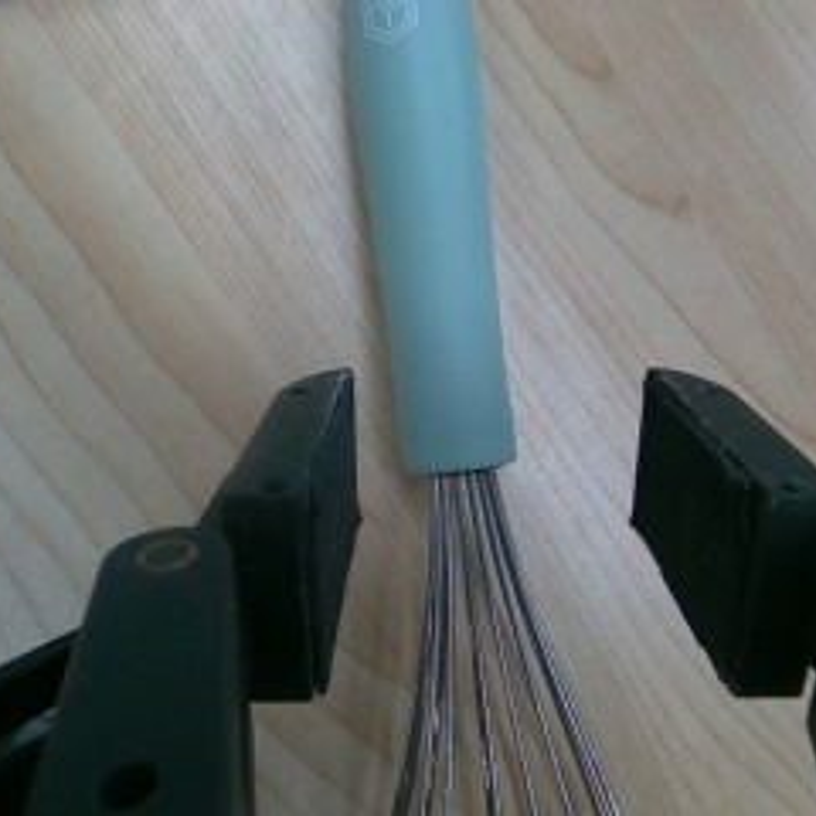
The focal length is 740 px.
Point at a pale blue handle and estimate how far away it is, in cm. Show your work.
Position in the image: (416, 103)
Edges: (374, 239), (486, 228)
Apparent size = √((486 - 374)² + (239 - 228)²) = 113 px
Actual size ≈ 2.1 cm
Depth = focal length × actual size / apparent size = 740 × 2.1 / 113 = 13.8 cm
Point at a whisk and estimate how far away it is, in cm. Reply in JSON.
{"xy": [501, 746], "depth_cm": 16.4}
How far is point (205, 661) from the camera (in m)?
0.06
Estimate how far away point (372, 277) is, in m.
0.15
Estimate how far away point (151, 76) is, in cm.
14.4
